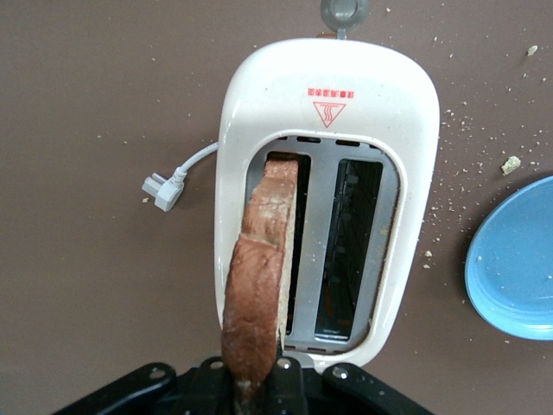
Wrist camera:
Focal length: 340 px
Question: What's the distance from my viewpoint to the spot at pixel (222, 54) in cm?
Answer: 31.7cm from the camera.

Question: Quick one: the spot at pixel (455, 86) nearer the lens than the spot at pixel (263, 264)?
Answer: no

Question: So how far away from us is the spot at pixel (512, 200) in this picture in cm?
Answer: It's 32.1cm away.

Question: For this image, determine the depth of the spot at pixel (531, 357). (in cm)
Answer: I'd say 41.5cm.

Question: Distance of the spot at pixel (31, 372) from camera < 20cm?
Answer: no

